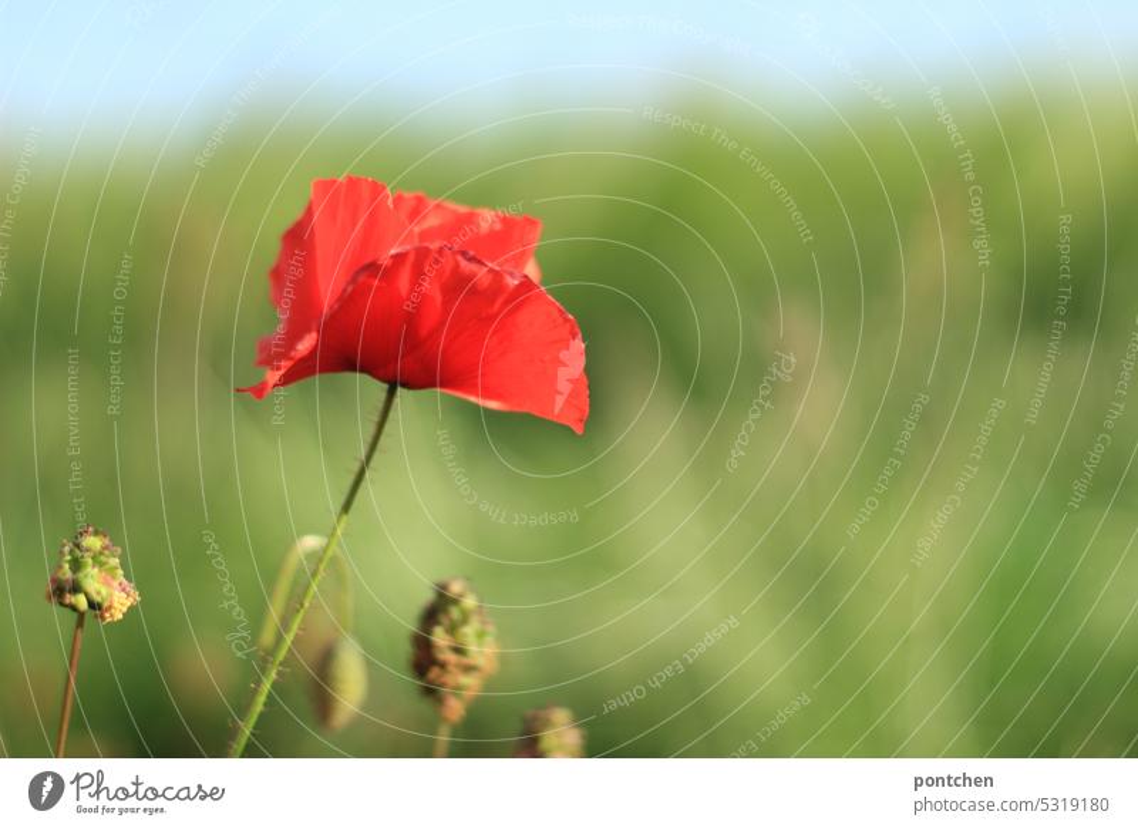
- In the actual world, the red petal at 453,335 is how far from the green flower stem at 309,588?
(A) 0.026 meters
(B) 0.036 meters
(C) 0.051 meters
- C
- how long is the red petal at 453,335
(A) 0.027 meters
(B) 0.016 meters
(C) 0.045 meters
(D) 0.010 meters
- C
